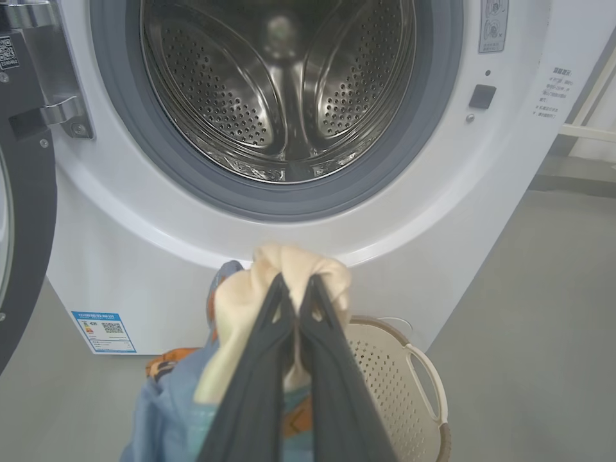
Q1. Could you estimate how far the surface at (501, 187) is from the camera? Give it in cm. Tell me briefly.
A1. The distance between the lens and the surface at (501, 187) is 36.8 centimetres.

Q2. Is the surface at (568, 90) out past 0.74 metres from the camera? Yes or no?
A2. No

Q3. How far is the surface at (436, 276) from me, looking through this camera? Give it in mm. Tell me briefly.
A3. In this image, the depth of the surface at (436, 276) is roughly 457 millimetres.

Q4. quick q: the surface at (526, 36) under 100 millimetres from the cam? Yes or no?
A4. No

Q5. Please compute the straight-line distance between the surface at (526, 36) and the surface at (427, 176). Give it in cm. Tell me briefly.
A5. Between the surface at (526, 36) and the surface at (427, 176), the distance is 15.5 centimetres.

